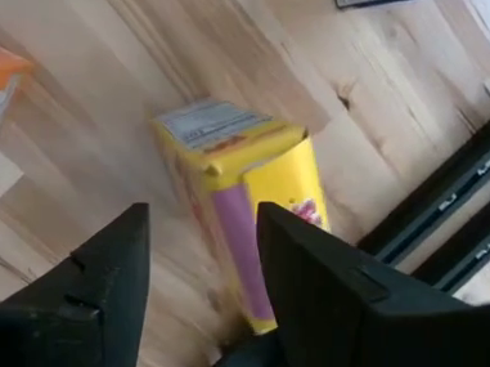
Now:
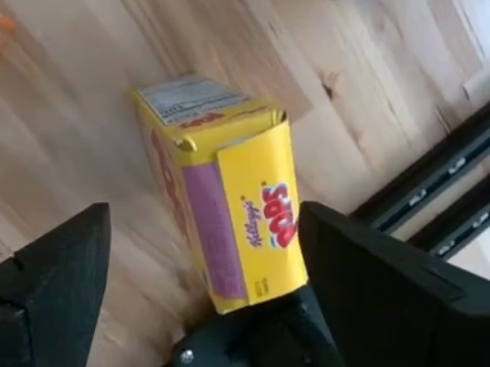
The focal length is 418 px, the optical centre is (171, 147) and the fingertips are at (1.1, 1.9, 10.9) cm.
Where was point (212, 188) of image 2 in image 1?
[241, 210]
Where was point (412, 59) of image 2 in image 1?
[427, 63]
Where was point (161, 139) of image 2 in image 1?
[186, 165]
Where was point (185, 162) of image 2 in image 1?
[213, 187]
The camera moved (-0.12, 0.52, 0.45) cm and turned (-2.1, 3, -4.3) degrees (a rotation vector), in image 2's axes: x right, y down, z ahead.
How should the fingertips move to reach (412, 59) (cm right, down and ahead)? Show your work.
In image 1: (427, 63)
Lens distortion: small
Without the rotation = (427, 63) rotated by (2.1, -3, 4.3) degrees = (405, 68)
Parallax in y = 68 - 59 = 9 px, too small to triangulate
Estimated depth ≈ 28.5 cm
Right of the camera ≈ 16.6 cm
Down from the camera ≈ -6.0 cm
Offset = (right, down, depth) - fingertips = (16.6, -6.0, 28.5) - (1.1, 1.9, 10.9) = (15.5, -7.9, 17.6) cm
Would closing now pinch that exact spot? no
